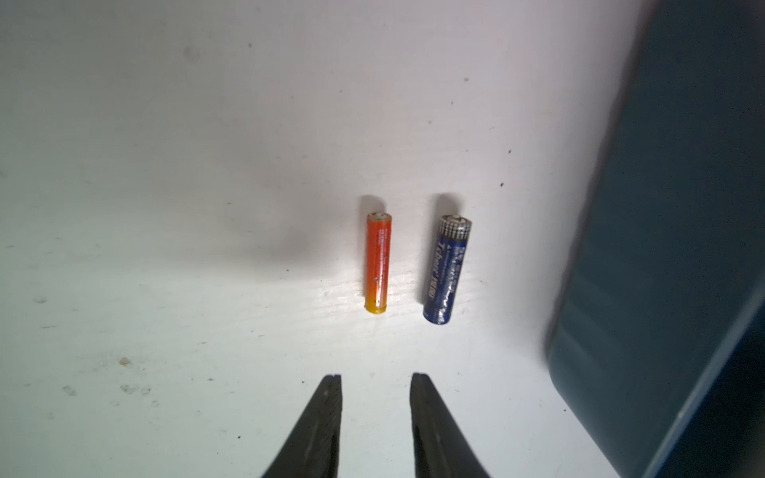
Operator: At what distance from the camera does the dark blue battery near (455, 226) appear, in m?
Robot: 0.110
Operator: Is the arm lined up on the orange-red battery near (378, 220), give or take 0.02 m? True or false?
Robot: False.
Operator: Report the distance the orange-red battery near (378, 220) lies ahead of the fingertips along the gripper's heading. Answer in m.
Robot: 0.037
Operator: What move in the plane normal to the approach direction makes the tool tip face the dark blue battery near (455, 226) head-on, in m? Count right and up as positive.
Robot: +0.031, +0.042
